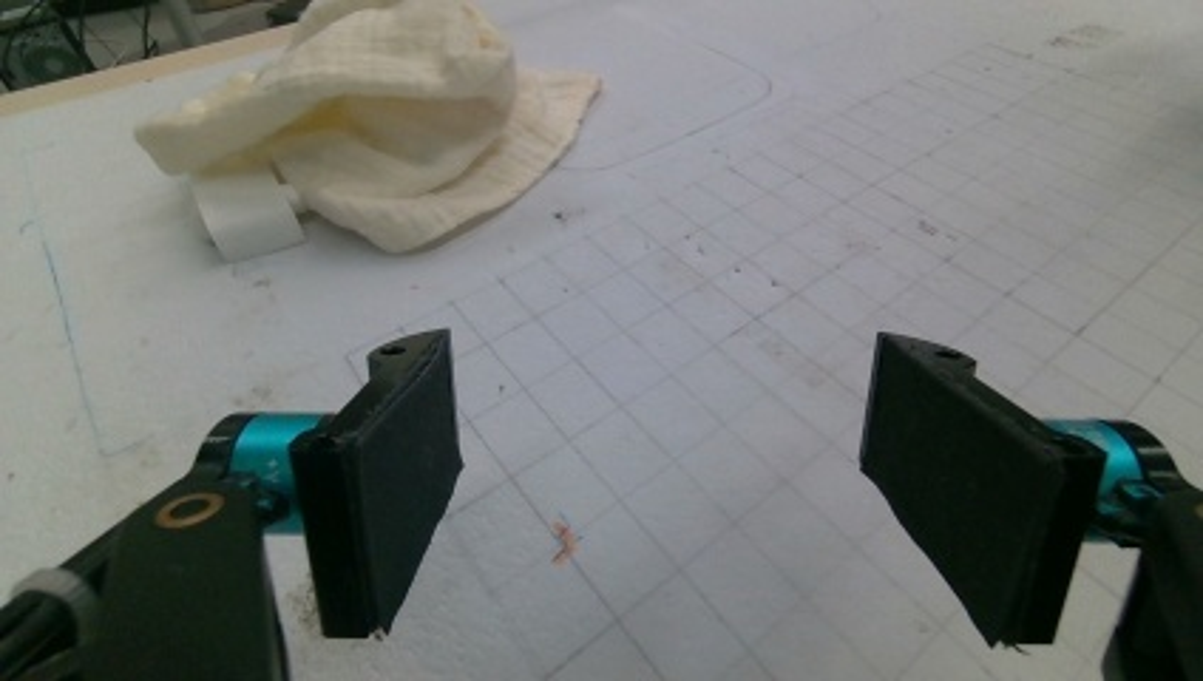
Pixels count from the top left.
Input: teleop here, will the small white tag fit between the pads at 6.6 centimeters open? Yes or no?
Output: yes
Input: For this image, determine the depth of the small white tag.
Output: The depth is 23.0 centimeters.
Input: At what distance from the camera does the cloth appear?
Output: The cloth sits about 23.7 centimeters away.
